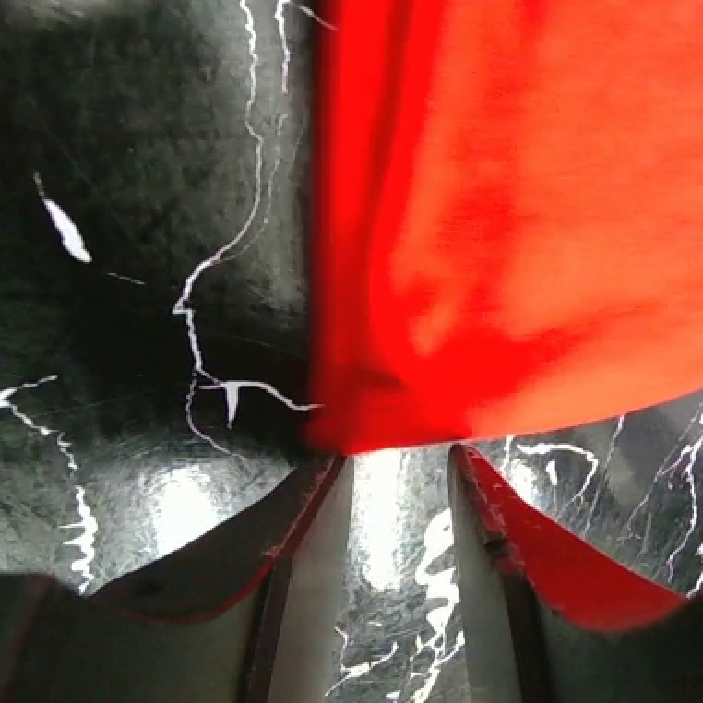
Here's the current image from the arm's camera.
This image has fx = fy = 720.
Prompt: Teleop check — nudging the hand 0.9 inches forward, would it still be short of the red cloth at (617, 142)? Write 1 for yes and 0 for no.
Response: 1

